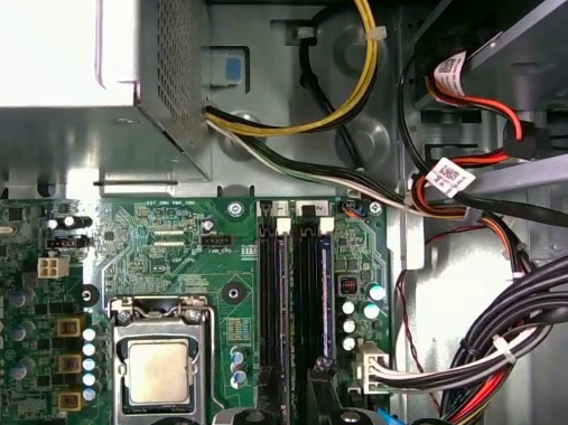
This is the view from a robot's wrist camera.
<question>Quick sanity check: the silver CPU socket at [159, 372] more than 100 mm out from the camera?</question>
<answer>yes</answer>
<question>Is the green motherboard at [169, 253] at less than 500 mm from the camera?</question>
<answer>yes</answer>
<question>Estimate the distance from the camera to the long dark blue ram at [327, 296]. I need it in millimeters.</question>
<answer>The camera is 214 mm from the long dark blue ram at [327, 296].</answer>
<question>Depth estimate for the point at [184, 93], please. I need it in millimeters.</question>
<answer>The point at [184, 93] sits about 153 mm away.</answer>
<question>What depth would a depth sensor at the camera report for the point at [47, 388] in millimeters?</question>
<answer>About 220 mm from the camera.</answer>
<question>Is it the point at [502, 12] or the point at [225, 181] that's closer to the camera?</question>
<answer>Should be the point at [502, 12].</answer>
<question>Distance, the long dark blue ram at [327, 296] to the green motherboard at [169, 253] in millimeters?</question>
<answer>Approximately 83 mm.</answer>
